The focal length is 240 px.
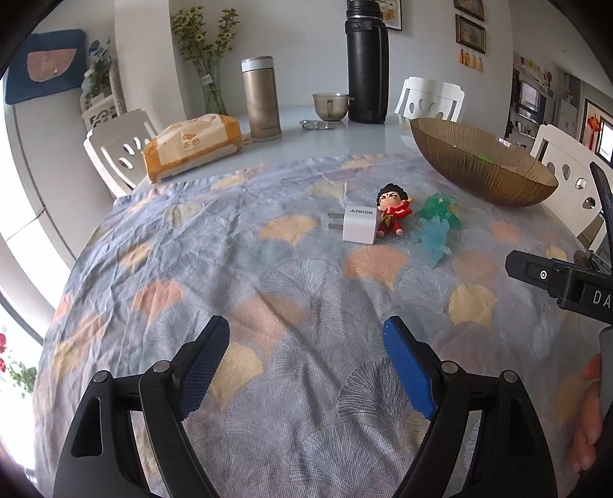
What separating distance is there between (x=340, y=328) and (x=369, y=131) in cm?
51.2

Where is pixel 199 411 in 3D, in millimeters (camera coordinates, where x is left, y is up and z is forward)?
(62, -92, 108)

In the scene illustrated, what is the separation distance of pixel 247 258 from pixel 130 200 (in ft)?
0.948

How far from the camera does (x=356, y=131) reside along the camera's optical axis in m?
0.494

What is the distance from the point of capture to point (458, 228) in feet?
0.702

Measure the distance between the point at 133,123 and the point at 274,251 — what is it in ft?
2.410

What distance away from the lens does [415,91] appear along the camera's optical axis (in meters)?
0.700

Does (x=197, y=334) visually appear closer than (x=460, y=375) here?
No

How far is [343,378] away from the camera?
123 millimetres

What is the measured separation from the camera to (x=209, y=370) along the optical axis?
0.278ft

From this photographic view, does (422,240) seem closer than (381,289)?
No

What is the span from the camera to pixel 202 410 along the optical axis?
0.357ft

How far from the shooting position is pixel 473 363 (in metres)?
0.115

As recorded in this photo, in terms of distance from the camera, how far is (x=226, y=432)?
10.0 cm

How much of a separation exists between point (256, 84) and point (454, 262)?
47.2 cm

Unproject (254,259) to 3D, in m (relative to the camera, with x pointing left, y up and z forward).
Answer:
(0.042, -0.003, 0.198)

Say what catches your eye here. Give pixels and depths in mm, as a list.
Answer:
- tissue pack (191, 147): 359 mm
- red-clad figurine (392, 208): 210 mm
- patterned tablecloth (229, 268): 192 mm

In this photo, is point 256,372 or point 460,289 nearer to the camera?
point 256,372
